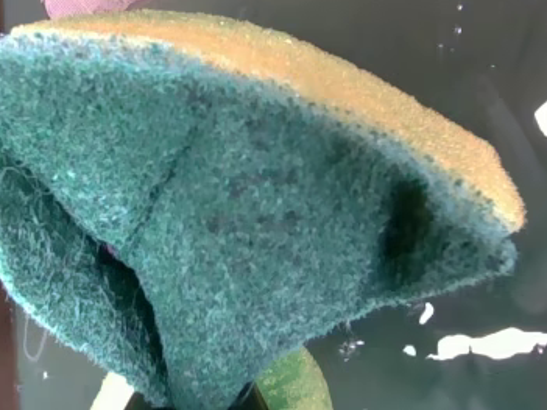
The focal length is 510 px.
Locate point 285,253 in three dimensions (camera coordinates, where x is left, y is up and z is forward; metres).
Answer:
(-0.001, -0.006, 0.063)

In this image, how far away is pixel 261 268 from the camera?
2.51 inches

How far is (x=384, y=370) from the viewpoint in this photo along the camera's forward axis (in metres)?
0.200

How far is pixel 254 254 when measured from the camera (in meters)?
0.063

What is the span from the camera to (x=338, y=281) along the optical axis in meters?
0.066

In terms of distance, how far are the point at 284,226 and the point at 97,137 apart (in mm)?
25

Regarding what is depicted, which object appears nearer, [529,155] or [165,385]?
[165,385]

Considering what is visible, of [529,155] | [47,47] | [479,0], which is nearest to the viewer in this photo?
[47,47]

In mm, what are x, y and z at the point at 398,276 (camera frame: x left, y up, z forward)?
(-15, -9, 66)

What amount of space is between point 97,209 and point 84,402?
150mm

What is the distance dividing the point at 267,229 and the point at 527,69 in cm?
13.3

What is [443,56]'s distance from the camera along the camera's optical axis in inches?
6.14

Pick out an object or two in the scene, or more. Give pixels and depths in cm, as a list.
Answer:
- sponge [231,220]: 6.1 cm

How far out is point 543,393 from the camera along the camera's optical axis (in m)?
0.219

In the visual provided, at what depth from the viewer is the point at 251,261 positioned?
63 mm

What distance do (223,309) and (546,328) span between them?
18.0 centimetres

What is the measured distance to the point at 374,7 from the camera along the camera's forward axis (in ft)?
0.481

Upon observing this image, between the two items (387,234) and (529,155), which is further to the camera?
(529,155)
